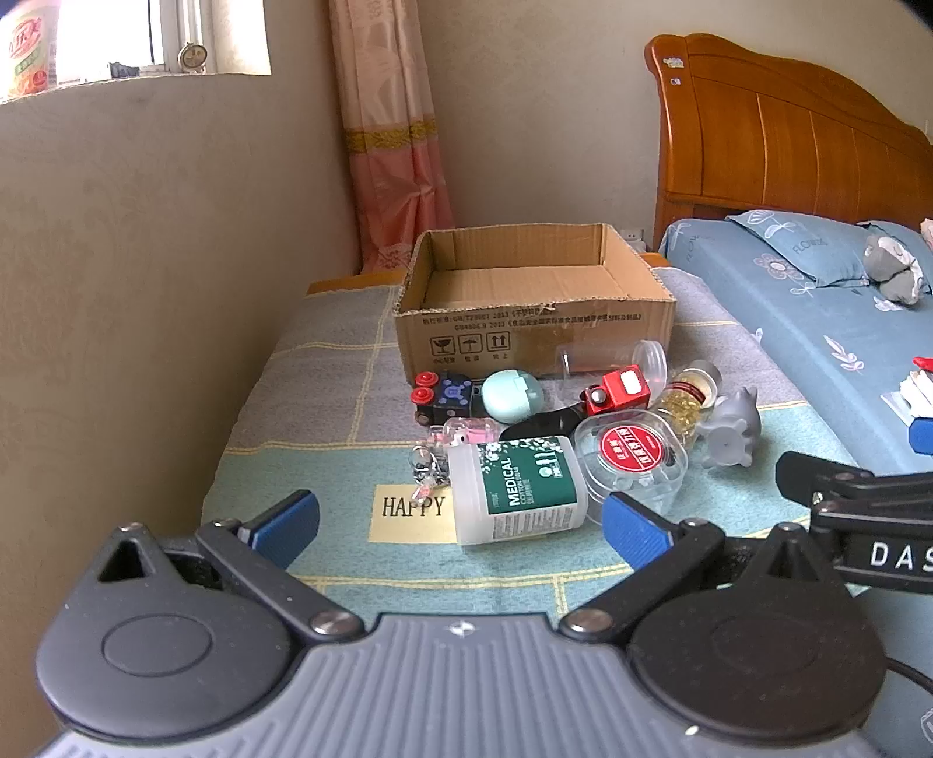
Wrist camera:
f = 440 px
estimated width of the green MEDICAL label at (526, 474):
0.05 m
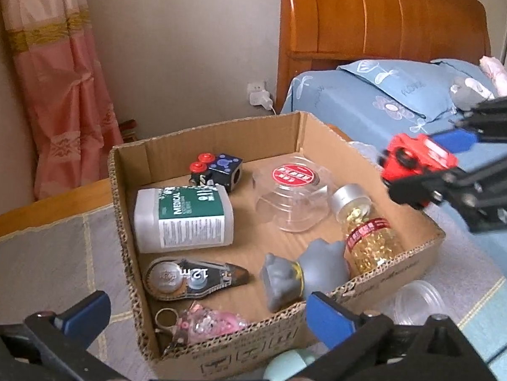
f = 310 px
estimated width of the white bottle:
0.08 m
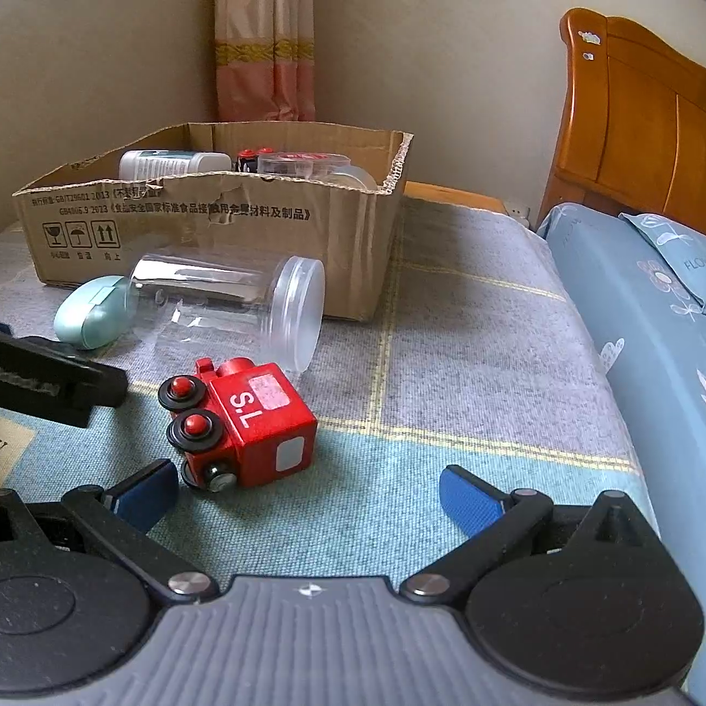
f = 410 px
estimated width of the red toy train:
0.05 m
